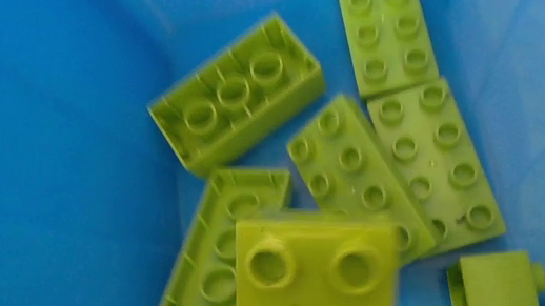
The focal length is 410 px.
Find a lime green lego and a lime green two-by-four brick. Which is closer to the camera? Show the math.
Lime green lego: at (255, 85), depth ≈ 16.4 cm
Lime green two-by-four brick: at (316, 279), depth ≈ 7.7 cm
Depths: 7.7 < 16.4
Closer to the camera: lime green two-by-four brick
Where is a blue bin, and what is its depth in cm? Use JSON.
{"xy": [84, 200], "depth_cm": 12.1}
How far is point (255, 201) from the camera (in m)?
0.16
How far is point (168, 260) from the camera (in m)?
0.16
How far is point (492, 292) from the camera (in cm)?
11.8
